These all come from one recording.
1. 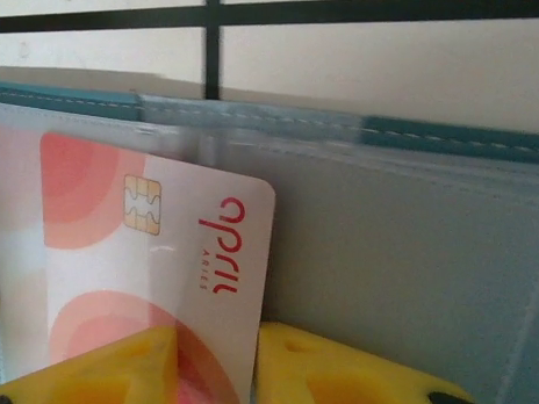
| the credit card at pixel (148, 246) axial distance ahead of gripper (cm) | 0.8 |
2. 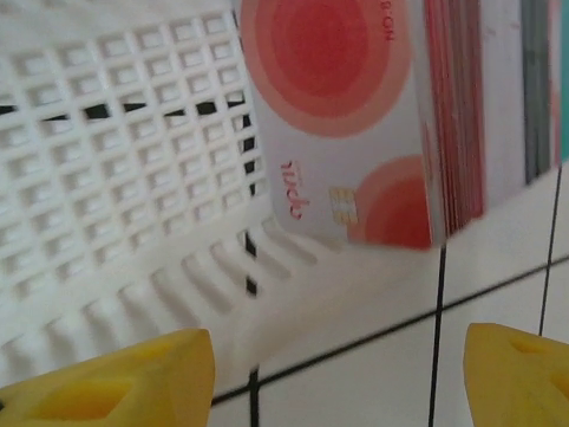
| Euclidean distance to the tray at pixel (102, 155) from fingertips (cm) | 7.6 |
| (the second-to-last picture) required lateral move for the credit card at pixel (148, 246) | left |
